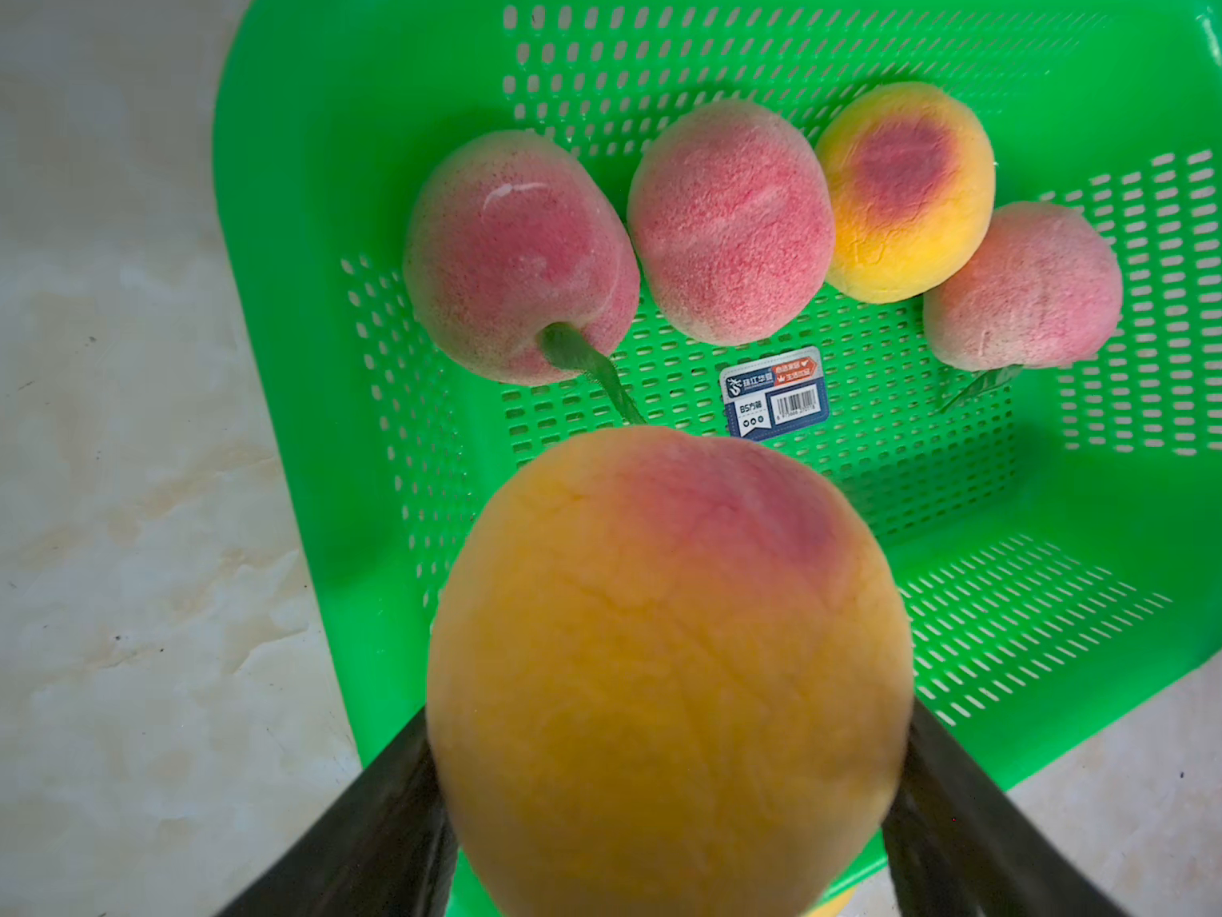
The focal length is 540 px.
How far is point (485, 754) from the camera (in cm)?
6.7
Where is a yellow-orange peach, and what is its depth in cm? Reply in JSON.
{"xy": [667, 671], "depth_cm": 6.6}
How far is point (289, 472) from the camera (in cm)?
11.2
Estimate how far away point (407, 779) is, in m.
0.08
